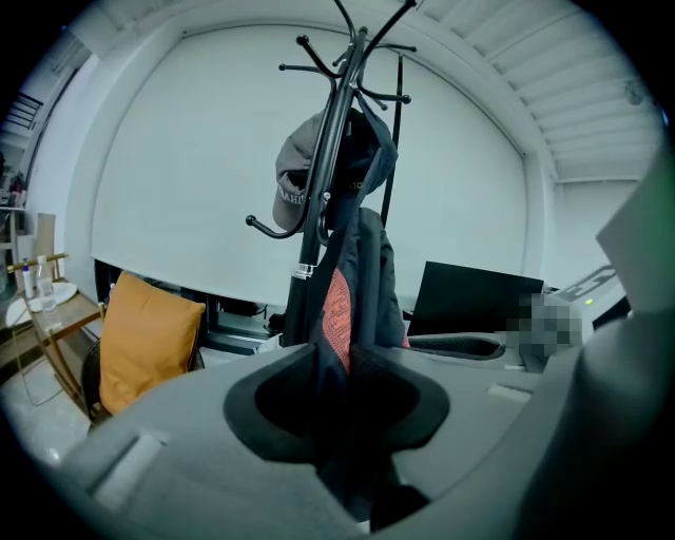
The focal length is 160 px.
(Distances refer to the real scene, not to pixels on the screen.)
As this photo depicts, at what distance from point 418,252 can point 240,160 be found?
88.9cm

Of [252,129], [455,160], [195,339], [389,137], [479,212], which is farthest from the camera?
[479,212]

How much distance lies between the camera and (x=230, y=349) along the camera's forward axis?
0.690 m

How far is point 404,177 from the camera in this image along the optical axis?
667mm

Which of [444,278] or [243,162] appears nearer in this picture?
[444,278]

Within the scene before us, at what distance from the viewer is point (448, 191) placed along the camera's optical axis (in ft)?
2.403

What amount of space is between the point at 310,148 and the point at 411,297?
0.748 metres

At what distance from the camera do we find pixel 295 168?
25.6 centimetres

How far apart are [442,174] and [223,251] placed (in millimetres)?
1139

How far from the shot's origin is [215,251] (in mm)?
544

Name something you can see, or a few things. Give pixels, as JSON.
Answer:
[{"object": "garment", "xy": [352, 305]}]

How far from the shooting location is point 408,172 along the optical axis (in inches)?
26.35

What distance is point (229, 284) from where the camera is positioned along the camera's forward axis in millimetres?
571

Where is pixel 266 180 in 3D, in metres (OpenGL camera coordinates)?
(-0.281, 0.344, -0.551)

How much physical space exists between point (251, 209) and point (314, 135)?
0.427m

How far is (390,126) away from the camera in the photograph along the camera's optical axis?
2.038 feet

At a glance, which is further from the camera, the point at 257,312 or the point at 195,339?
the point at 257,312

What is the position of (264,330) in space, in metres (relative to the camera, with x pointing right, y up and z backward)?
(-0.459, -0.392, -0.907)
